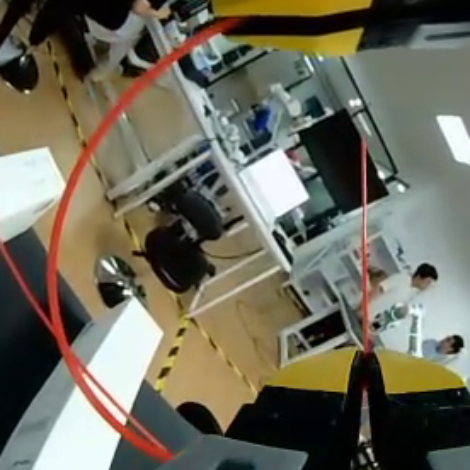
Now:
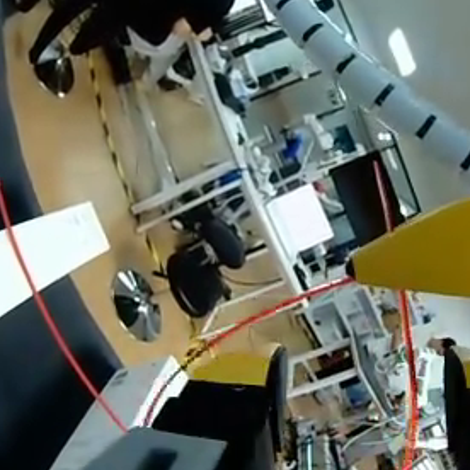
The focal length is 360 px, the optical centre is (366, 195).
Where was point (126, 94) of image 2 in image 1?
[92, 84]
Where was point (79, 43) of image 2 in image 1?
[37, 32]
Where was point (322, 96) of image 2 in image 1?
[288, 68]
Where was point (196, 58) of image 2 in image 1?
[157, 38]
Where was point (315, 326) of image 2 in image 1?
[304, 295]
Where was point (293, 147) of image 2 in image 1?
[263, 118]
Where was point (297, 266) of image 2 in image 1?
[276, 232]
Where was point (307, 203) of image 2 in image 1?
[280, 169]
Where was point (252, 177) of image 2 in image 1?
[222, 147]
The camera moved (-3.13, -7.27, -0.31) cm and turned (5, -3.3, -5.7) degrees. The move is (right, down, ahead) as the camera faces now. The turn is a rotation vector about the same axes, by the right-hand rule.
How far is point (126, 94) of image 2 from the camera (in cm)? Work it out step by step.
In image 1: (92, 84)
Lens distortion: too large to triangulate
Depth ≈ 205.1 cm
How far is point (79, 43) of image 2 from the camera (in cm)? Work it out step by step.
In image 1: (37, 32)
Lens distortion: too large to triangulate
Depth ≈ 106.3 cm
